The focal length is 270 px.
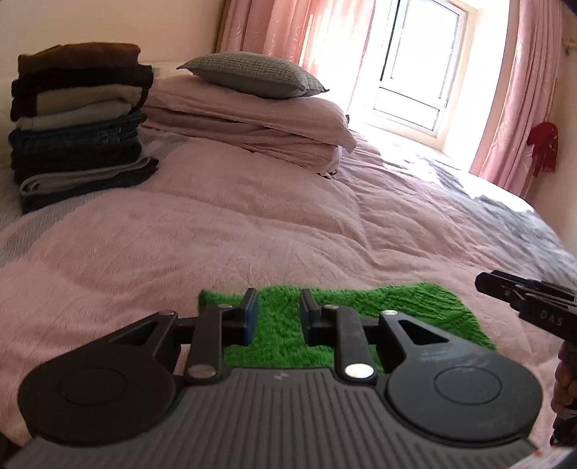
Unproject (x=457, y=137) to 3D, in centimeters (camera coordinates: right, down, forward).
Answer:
(164.2, -86.6, 198.5)

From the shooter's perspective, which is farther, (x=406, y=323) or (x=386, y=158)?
(x=386, y=158)

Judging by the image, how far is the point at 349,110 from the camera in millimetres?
1623

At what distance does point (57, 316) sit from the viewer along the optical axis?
7.28 inches

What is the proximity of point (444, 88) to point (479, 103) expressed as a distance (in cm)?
54.5

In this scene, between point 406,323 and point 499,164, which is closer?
point 406,323

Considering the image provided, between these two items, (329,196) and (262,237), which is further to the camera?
(329,196)

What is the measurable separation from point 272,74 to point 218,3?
4.682 ft

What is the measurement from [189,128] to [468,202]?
3.080ft

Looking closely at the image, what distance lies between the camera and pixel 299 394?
53 mm

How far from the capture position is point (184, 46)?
127.4 cm

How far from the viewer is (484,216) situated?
707 mm

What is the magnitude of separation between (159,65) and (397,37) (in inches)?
83.35

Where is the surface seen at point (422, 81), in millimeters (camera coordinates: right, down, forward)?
(1384, -1450, 2050)

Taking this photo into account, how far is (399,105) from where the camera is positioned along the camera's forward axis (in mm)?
2262

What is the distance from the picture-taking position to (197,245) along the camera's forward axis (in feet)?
1.107

